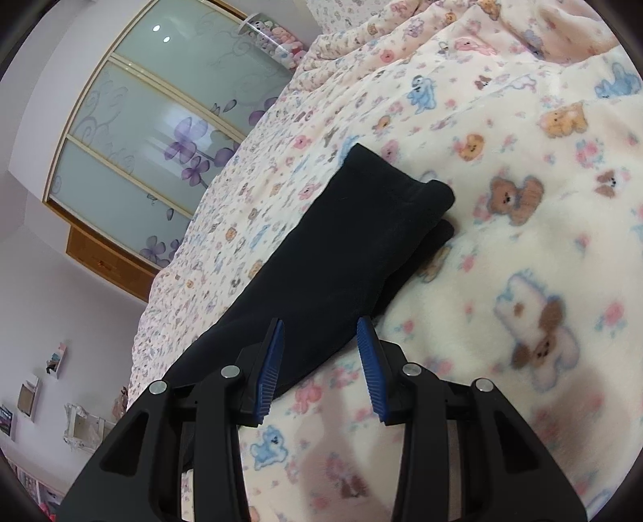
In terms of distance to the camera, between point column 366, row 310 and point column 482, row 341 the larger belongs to point column 366, row 310.
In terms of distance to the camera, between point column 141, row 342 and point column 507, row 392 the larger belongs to point column 141, row 342.
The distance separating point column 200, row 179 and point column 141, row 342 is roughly 1.59 m.
